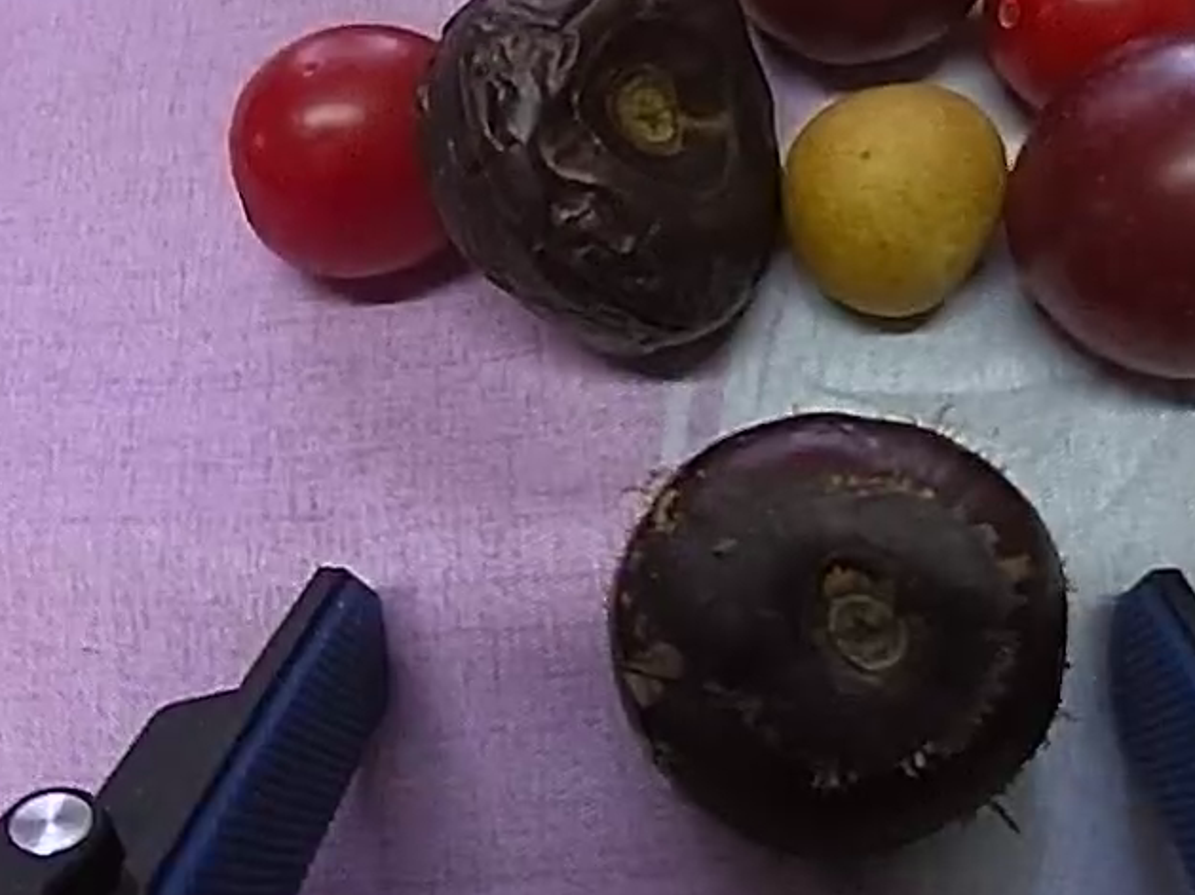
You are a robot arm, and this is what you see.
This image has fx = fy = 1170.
**Question:** To push the small yellow fruit at <893, 179> closer to the red tomato at <323, 135>, which way in the camera image should the gripper shove it, left or right?
**Answer:** left

**Question:** If this photo were rotated a quarter turn anticlockwise, which part would the red tomato at <323, 135> end up in, top or bottom?
**Answer:** bottom

